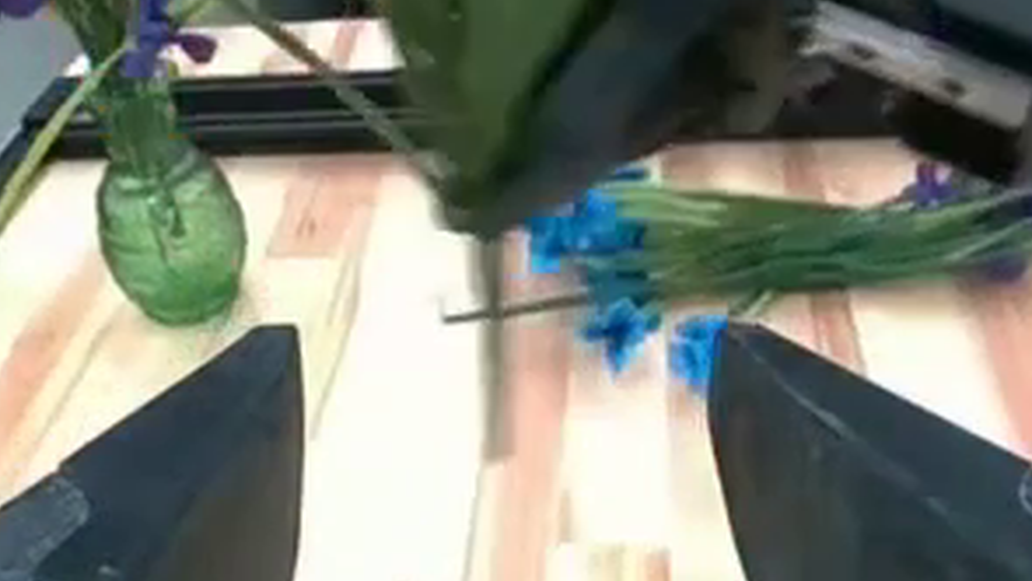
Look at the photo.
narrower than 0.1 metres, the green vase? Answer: yes
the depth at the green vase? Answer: 0.565 metres
